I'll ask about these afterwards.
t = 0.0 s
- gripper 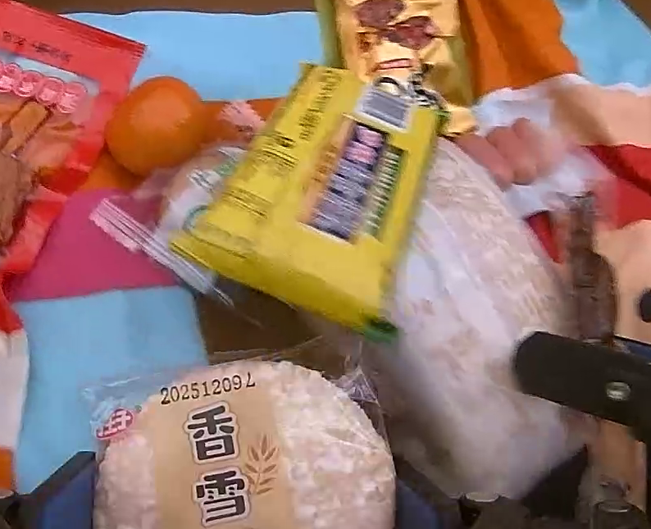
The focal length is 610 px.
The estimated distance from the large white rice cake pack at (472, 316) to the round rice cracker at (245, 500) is 0.092 meters.
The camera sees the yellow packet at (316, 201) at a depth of 0.162 meters.
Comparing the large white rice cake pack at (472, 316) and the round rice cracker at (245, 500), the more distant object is the large white rice cake pack.
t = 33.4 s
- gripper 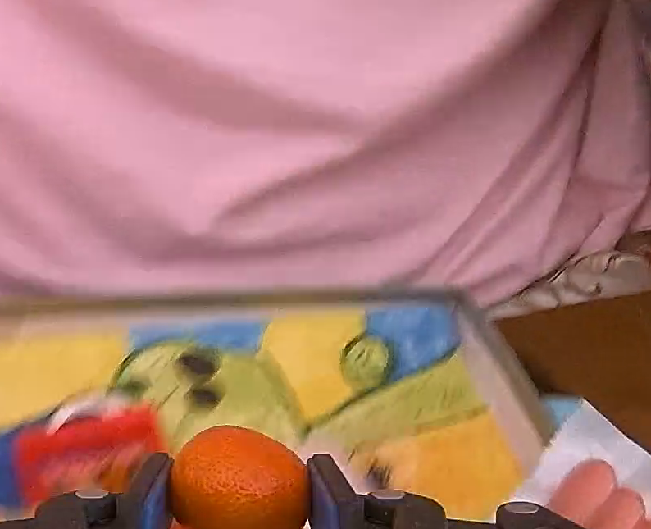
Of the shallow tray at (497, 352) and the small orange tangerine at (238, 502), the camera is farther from the shallow tray.
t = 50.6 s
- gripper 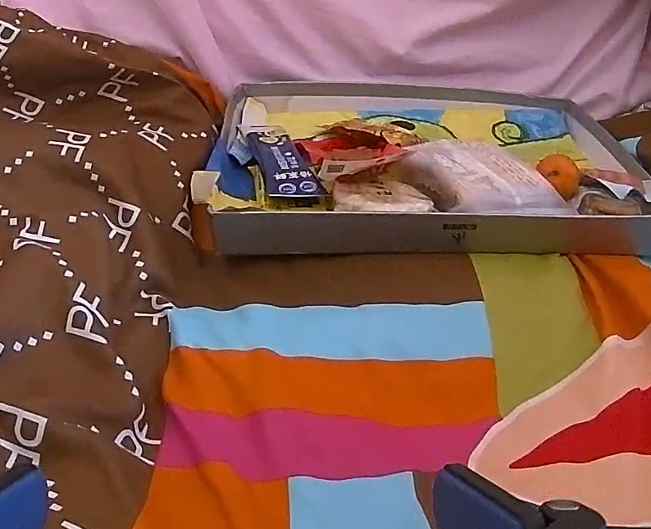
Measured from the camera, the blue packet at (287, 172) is 0.451 meters away.
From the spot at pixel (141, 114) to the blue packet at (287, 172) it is 0.126 meters.
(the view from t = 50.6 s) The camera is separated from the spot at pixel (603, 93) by 0.626 meters.
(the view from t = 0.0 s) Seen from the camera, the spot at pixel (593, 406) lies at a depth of 0.135 meters.
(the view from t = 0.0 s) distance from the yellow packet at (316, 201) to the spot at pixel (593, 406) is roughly 0.088 meters
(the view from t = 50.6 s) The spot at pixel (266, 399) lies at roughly 0.314 meters from the camera.
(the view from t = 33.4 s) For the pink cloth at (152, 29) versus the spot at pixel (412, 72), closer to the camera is the pink cloth at (152, 29).
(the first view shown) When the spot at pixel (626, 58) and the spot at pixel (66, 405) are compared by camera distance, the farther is the spot at pixel (626, 58).
